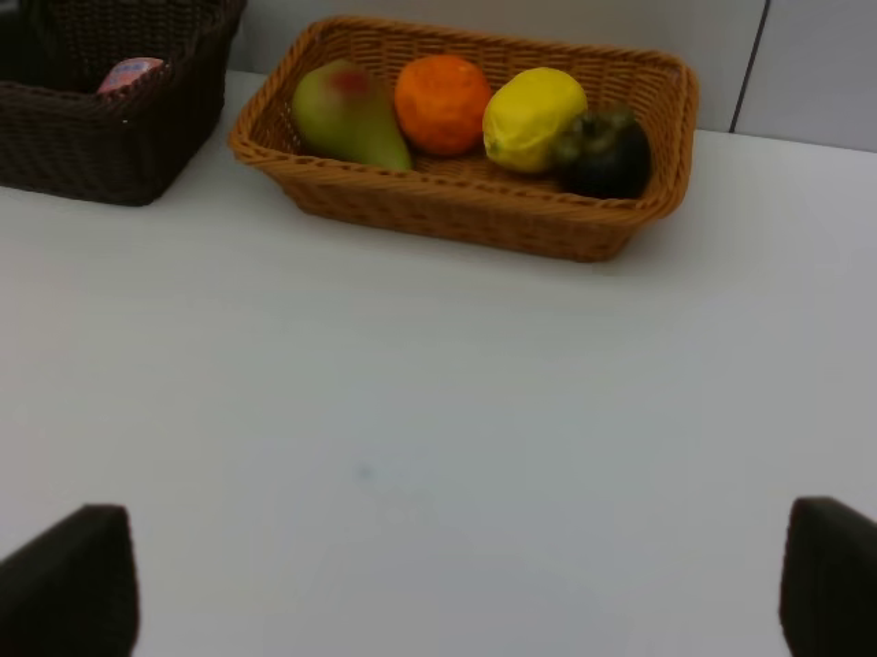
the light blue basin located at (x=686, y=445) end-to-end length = Light blue basin not visible.
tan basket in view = Yes.
